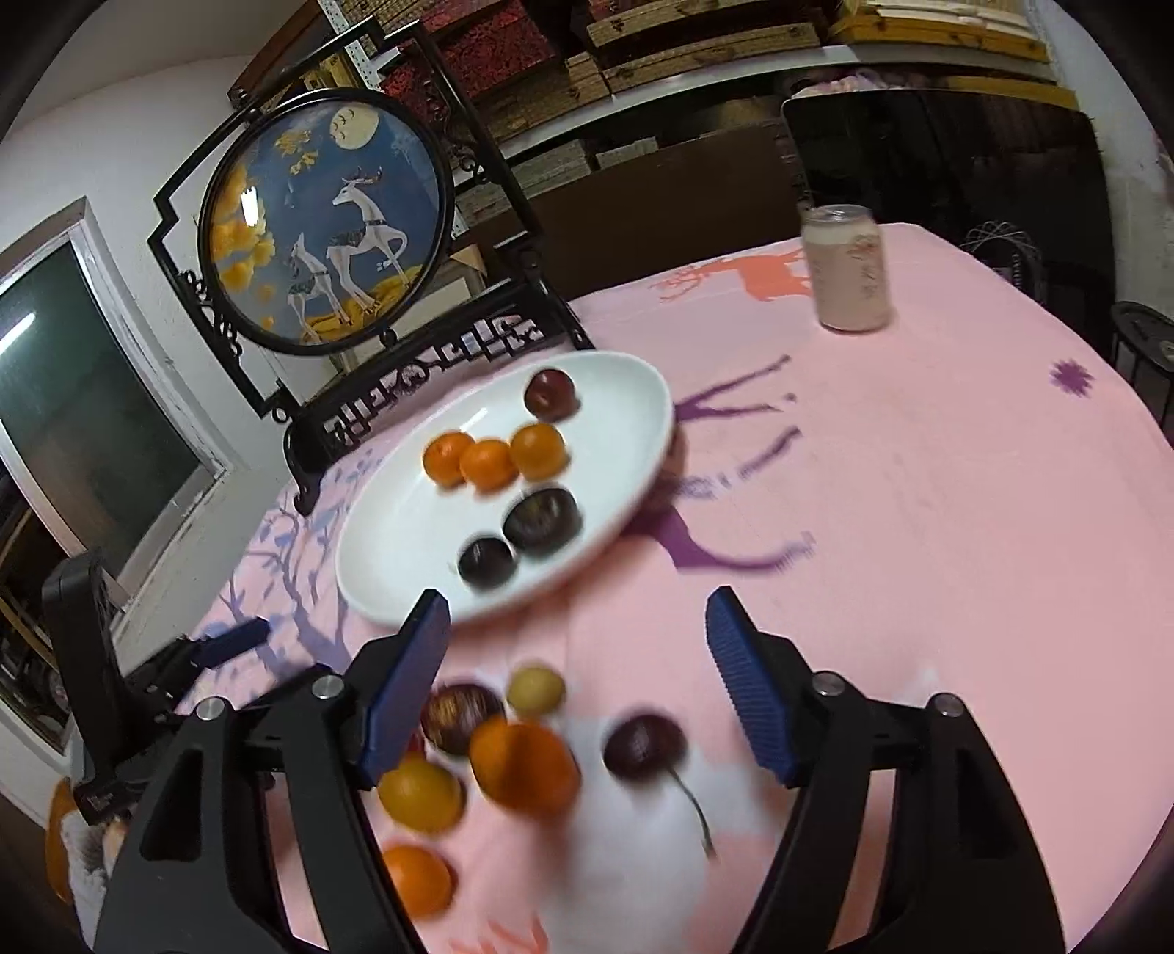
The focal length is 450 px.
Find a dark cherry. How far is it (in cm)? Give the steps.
Pixel: (552, 398)
Opposite edges: (541, 370), (558, 420)
Apparent span = √((558 − 541)² + (420 − 370)²) = 53 px
Physical span ≈ 4.1 cm
Distance from the camera = focal length × physical span ÷ apparent span = 450 × 4.1 ÷ 53 = 34.8 cm
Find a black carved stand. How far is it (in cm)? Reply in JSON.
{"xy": [519, 316], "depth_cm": 47.4}
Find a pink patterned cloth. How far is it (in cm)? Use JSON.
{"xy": [943, 498], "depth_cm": 16.3}
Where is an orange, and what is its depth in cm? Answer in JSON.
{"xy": [523, 766], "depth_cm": 13.4}
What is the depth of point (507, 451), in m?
0.302
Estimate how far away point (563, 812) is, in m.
0.142
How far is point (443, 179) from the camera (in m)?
0.373
